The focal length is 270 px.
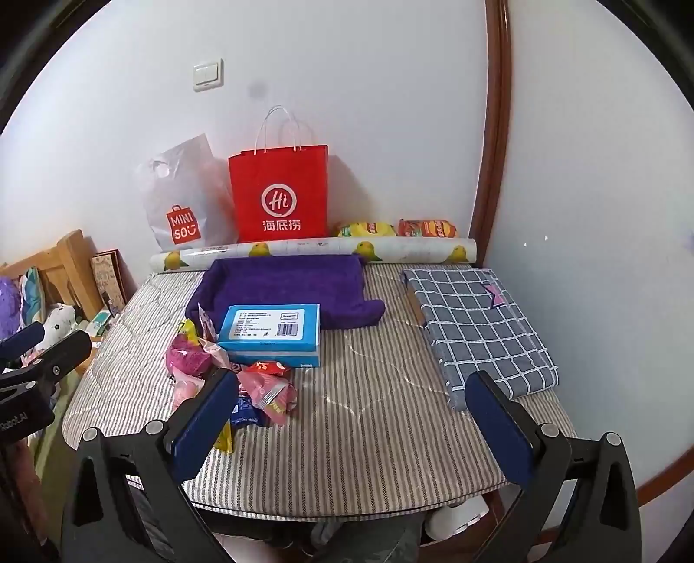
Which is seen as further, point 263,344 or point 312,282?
point 312,282

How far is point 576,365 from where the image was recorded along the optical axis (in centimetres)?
41.4

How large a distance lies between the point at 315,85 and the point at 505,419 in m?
0.746

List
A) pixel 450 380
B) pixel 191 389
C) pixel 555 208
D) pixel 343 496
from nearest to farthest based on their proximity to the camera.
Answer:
pixel 343 496, pixel 191 389, pixel 450 380, pixel 555 208

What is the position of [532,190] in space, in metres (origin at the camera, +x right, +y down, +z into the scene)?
(0.459, -0.265, 0.530)

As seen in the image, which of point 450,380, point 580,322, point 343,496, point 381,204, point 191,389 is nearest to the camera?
point 343,496

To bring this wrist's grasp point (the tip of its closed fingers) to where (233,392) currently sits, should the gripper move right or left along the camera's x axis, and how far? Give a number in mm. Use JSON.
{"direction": "left", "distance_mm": 52}

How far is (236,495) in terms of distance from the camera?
23.0 centimetres

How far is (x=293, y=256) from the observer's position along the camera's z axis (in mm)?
613

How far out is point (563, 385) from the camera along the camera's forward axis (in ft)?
1.462

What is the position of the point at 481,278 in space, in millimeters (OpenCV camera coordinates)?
(297, -36, 564)

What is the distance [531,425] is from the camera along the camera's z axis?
65 millimetres

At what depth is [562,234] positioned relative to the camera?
0.451 meters

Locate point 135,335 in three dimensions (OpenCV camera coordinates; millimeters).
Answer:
(-461, 88, 424)

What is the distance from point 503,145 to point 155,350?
0.985 meters

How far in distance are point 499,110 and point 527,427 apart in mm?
820

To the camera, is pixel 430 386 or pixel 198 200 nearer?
pixel 430 386

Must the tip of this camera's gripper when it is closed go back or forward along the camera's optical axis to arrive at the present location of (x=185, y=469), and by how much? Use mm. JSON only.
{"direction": "back", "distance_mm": 71}

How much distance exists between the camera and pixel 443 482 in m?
0.257

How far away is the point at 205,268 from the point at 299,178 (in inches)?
12.84

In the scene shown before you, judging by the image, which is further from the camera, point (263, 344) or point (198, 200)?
point (198, 200)

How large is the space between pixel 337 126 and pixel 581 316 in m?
0.742

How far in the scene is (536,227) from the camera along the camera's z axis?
54.0cm

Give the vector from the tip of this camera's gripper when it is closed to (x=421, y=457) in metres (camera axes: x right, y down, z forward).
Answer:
(0.087, 0.173, 0.157)

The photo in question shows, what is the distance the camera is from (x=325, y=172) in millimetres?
559

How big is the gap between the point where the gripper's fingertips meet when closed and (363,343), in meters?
0.328

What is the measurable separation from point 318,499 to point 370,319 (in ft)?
1.016
